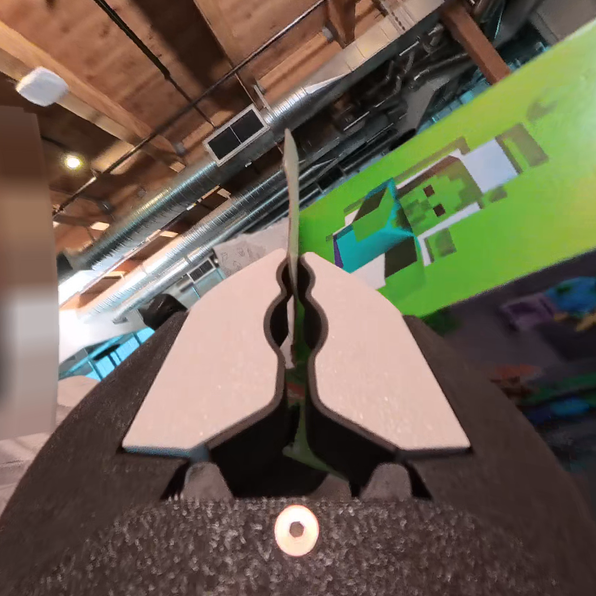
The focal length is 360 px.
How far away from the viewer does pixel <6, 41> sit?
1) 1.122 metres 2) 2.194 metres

2)

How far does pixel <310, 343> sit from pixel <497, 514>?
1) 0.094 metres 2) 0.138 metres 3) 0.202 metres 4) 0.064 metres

4)

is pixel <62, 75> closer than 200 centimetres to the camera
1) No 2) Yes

1)

